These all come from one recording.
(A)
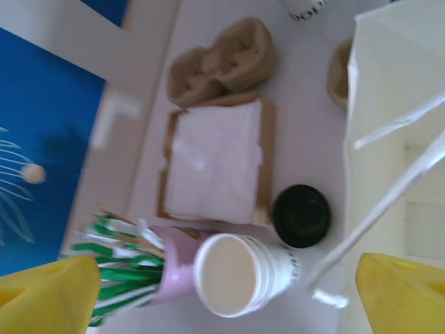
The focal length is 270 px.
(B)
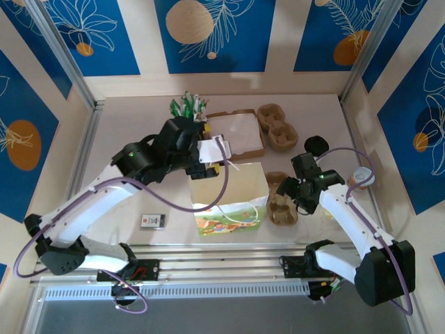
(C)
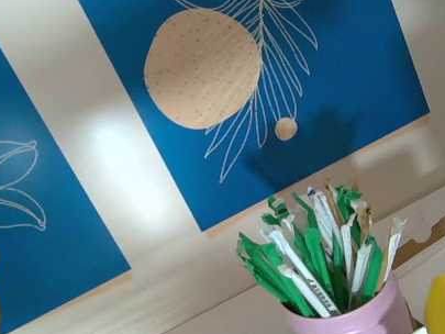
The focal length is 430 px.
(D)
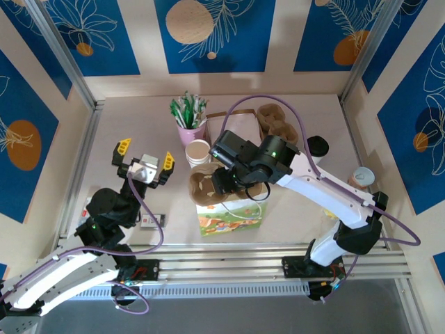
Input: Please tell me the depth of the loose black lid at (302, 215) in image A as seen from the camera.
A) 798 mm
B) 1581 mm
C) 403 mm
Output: C) 403 mm
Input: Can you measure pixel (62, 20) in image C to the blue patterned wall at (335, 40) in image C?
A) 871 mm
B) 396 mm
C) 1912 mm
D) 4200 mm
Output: B) 396 mm
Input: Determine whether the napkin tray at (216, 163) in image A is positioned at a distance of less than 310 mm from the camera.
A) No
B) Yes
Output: A) No
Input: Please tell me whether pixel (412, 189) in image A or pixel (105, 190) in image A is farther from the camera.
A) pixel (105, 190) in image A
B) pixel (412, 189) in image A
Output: A) pixel (105, 190) in image A
